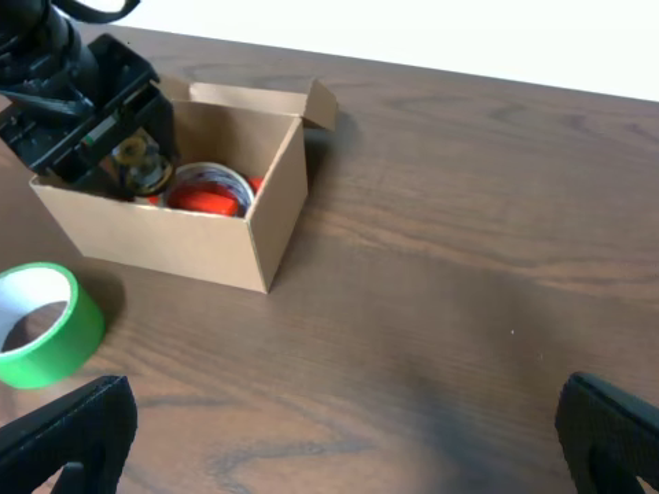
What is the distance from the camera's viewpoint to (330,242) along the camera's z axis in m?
0.442

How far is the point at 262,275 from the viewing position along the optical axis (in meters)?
0.384

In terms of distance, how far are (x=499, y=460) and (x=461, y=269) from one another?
0.167 m

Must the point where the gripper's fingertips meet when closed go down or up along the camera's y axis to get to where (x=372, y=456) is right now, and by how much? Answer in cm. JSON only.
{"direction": "down", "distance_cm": 11.5}

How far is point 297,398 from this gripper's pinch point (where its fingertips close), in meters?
0.265

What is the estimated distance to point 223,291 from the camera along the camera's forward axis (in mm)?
409

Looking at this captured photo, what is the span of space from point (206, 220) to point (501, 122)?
40.6 centimetres

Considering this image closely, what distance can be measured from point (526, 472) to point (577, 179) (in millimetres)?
328

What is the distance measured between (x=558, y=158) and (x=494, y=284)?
0.209 meters

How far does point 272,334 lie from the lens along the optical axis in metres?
0.381

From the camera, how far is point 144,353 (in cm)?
37.4

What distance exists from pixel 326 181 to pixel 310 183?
1.7 centimetres

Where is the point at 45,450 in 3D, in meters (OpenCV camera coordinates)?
(-0.046, 0.033, 0.074)

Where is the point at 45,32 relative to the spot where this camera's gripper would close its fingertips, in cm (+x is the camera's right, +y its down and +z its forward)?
(-15.7, -15.2, 15.0)

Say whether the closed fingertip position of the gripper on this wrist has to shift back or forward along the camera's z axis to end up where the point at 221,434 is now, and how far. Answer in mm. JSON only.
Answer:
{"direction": "forward", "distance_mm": 236}

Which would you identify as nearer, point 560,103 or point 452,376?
point 452,376

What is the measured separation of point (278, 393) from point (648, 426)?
307 mm

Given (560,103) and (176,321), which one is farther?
(560,103)

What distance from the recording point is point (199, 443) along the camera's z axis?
32.7 cm

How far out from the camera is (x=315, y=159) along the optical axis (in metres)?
0.522

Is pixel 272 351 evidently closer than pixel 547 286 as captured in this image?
Yes

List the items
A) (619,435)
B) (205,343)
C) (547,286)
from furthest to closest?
(547,286), (205,343), (619,435)

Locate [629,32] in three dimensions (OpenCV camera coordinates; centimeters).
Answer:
(37.4, -26.8, 53.7)

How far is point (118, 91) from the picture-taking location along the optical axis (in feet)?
0.946

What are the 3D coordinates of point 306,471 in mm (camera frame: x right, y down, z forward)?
(-16, 158, 313)

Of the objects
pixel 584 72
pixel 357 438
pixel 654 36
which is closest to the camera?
pixel 357 438

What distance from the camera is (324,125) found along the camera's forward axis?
0.472 meters
